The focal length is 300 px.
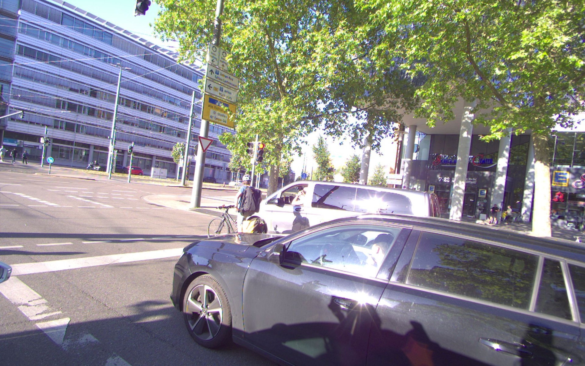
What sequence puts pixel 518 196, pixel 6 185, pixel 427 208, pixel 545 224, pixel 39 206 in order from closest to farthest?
pixel 427 208, pixel 39 206, pixel 545 224, pixel 6 185, pixel 518 196

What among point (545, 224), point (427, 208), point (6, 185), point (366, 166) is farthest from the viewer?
point (366, 166)

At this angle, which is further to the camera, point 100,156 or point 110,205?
point 100,156

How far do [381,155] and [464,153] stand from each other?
7.70 meters

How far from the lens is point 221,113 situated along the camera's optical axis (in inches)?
595

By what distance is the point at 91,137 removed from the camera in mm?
53965

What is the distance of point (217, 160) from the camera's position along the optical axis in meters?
78.8

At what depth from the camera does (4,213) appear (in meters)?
7.57

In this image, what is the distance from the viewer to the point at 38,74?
47.7 m

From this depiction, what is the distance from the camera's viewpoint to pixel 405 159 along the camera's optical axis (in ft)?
116

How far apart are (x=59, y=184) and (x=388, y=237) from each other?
21573 mm

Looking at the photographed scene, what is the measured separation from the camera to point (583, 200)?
3623 cm

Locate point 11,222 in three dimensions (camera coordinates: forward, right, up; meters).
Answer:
(6.77, -6.35, -0.67)

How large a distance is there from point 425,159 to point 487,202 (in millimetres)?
10770

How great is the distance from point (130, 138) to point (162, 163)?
30.0 ft

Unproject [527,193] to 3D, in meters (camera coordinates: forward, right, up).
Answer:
(31.72, 24.68, -0.23)

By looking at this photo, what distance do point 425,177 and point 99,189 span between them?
35.0 metres

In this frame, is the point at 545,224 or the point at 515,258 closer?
the point at 515,258

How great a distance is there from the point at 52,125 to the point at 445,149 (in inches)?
2390

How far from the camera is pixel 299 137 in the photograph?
16143 mm

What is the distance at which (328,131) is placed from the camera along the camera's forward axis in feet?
74.2

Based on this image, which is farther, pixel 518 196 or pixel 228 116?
pixel 518 196

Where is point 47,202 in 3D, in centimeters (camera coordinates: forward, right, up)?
(1054, -864, -38)
